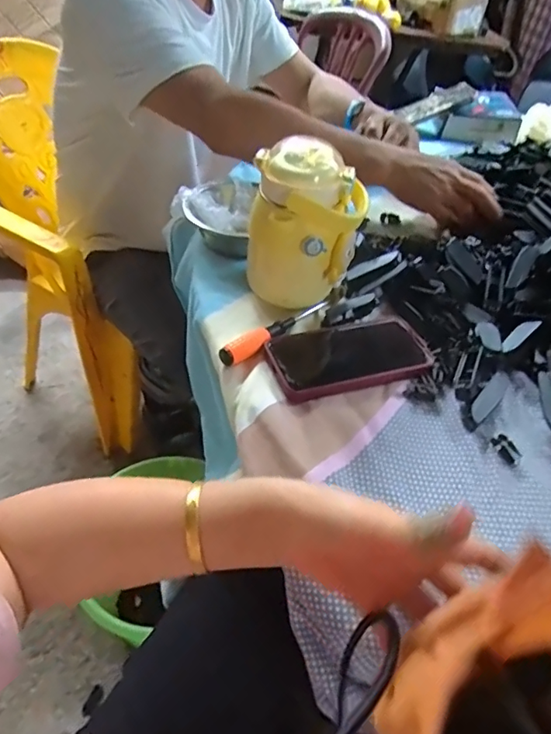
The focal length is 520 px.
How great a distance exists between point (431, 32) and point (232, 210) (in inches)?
73.57

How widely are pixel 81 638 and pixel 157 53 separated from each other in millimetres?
1068

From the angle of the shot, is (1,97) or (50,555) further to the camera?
(1,97)

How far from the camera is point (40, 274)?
1.31 metres

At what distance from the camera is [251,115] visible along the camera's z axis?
72.2 centimetres

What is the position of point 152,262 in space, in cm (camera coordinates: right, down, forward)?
(-25.9, -22.0, 109.2)

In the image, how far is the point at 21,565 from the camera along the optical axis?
0.33 m

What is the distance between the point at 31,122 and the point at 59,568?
50.39 inches

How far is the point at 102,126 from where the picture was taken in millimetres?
903

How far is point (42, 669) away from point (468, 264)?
106.0cm

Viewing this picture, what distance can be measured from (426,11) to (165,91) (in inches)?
70.11

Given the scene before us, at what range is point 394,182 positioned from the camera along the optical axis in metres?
0.73

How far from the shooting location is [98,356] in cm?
118.9

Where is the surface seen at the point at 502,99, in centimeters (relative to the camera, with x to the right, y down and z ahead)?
(45.9, -54.1, 104.8)

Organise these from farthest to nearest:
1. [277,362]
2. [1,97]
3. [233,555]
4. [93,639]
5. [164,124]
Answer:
1. [1,97]
2. [93,639]
3. [164,124]
4. [277,362]
5. [233,555]

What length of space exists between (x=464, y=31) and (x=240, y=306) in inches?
83.03

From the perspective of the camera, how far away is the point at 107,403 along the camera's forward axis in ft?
4.22

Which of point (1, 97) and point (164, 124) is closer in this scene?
point (164, 124)

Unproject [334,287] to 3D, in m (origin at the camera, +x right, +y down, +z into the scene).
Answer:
(0.066, -0.089, 0.578)

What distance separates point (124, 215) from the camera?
1035 mm

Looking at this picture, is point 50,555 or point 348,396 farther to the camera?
point 348,396

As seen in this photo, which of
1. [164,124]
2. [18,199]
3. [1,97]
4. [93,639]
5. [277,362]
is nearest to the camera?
[277,362]

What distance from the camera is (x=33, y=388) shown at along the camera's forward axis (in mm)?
1548
